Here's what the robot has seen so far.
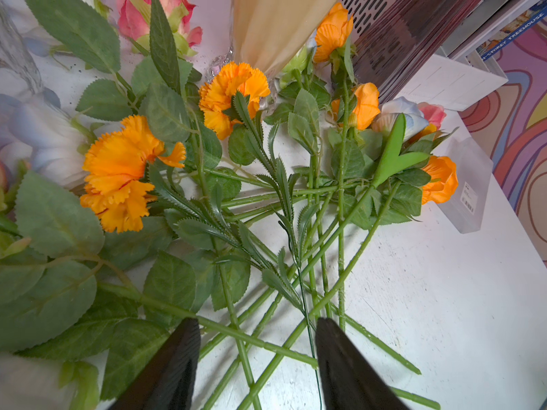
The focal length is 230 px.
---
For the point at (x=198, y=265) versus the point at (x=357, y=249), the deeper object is the point at (x=357, y=249).
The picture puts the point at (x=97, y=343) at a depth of 0.116 metres.
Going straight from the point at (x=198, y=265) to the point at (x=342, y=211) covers 0.170 metres.
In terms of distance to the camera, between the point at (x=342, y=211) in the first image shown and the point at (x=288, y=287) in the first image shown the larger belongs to the point at (x=342, y=211) in the first image shown.
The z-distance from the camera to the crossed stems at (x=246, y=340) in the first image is 0.166 metres.
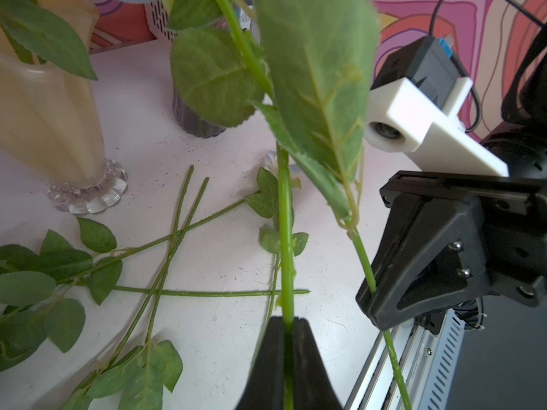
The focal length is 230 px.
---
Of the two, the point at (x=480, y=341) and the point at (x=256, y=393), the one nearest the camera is the point at (x=256, y=393).
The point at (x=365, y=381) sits 0.325 metres from the camera.
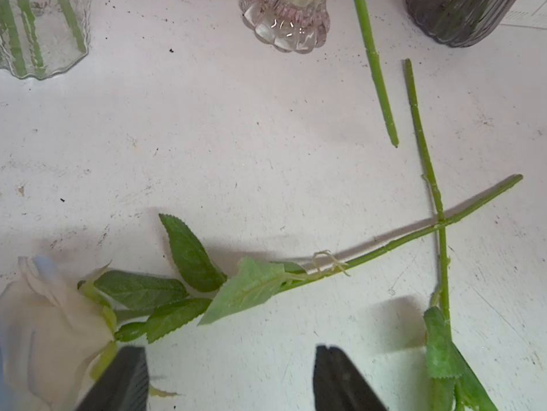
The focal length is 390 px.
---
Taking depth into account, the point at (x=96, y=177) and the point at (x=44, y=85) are 0.081 metres apart.
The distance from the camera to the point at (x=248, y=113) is 0.311 metres.
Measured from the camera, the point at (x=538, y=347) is 0.319 metres away.
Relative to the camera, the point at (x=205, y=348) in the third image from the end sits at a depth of 0.173 metres.
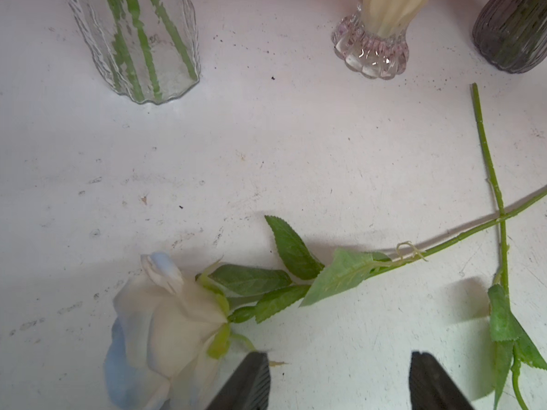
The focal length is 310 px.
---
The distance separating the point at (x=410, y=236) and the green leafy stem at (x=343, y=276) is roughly 0.089 metres.
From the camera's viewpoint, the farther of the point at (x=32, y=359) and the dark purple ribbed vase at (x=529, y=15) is the dark purple ribbed vase at (x=529, y=15).
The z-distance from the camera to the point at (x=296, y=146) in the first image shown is 0.296 metres.
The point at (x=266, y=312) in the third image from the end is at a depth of 0.334 metres.
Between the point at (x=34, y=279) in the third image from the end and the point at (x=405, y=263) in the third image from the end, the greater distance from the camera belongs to the point at (x=34, y=279) in the third image from the end.
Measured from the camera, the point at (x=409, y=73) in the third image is 0.393 metres away.
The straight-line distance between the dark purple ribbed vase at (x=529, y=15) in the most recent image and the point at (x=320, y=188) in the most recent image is 0.334 metres.
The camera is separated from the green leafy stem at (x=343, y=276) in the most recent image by 0.193 metres.
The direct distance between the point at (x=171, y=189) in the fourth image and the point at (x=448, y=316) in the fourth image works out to 0.229 metres.
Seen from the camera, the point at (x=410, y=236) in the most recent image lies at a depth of 0.246 metres.
